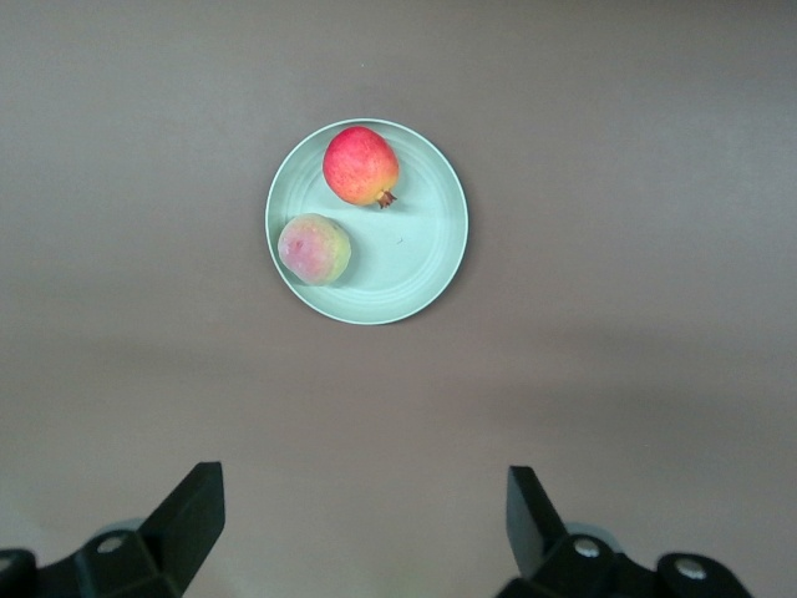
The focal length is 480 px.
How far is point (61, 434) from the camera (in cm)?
65.1
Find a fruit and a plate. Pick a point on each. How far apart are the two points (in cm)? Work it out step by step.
Fruit: pixel (361, 165), depth ≈ 47.3 cm
Plate: pixel (407, 246), depth ≈ 55.5 cm
Gap across the image ≈ 8.4 cm
Depth gap = 55.5 − 47.3 = 8.2 cm
Total distance = √(gap across the image² + depth gap²) = √(8.4² + 8.2²) = 11.7 cm
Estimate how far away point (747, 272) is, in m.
0.536
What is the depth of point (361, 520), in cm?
63.7
